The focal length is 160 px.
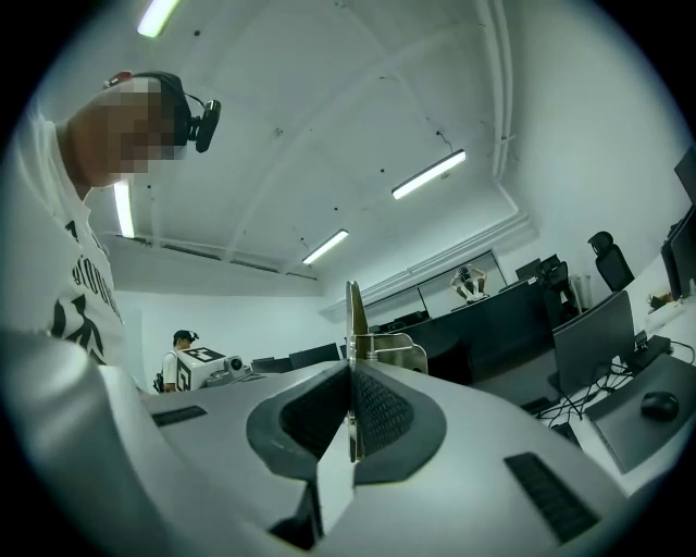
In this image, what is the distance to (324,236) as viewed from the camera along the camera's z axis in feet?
12.189

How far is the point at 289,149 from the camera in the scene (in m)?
1.653

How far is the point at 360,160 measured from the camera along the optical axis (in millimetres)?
2160

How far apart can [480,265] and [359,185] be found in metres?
2.905

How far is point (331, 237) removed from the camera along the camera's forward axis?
2877 mm

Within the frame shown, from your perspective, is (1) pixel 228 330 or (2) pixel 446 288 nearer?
(1) pixel 228 330

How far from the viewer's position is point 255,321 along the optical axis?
10.357 ft

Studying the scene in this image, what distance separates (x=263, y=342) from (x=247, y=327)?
1.479 feet

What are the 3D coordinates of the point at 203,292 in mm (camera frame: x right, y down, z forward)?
(-2863, 265, 2575)

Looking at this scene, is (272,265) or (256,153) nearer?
(256,153)

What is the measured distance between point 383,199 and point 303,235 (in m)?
1.838

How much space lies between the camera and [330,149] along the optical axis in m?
1.900

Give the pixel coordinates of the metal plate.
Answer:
(352, 314)

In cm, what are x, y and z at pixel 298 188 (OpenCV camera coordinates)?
(-83.2, -144.4, 237.8)

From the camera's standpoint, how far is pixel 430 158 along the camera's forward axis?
227.9 cm

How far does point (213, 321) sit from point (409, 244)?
14.322ft

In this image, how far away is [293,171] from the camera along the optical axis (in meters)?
2.064

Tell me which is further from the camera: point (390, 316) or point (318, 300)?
point (318, 300)
